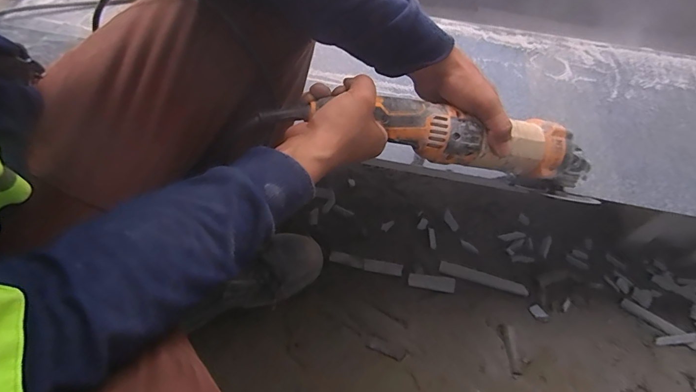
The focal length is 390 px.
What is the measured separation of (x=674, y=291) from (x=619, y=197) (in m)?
0.28

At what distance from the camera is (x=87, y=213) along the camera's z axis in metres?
0.30

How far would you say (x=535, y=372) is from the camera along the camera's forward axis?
0.59 m

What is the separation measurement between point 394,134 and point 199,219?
0.24 meters

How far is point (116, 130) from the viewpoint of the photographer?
0.34m

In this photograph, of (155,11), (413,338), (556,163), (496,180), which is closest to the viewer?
(155,11)

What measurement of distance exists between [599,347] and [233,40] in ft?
2.25

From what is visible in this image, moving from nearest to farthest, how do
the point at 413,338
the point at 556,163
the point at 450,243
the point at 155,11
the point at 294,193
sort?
1. the point at 294,193
2. the point at 155,11
3. the point at 556,163
4. the point at 413,338
5. the point at 450,243

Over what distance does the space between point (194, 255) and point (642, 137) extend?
0.67m

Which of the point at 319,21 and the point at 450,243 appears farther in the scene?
the point at 450,243

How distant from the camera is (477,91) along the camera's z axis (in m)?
0.42

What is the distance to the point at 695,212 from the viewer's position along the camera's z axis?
0.52m

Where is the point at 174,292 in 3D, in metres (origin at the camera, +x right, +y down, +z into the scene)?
(-0.110, 0.061, 0.246)

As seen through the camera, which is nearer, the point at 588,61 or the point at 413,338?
the point at 413,338

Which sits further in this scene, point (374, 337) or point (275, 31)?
point (374, 337)

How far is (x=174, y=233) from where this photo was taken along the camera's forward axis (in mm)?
258

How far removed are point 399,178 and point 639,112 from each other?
41.1cm

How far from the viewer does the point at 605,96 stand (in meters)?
0.66

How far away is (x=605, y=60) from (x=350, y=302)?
0.63 meters

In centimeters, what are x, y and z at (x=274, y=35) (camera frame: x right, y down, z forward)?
(-7.6, -16.7, 40.4)

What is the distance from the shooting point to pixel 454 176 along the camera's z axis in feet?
1.83

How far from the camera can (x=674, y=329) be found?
0.64 metres

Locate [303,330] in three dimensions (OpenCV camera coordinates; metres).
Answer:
(-0.070, 0.214, 0.620)
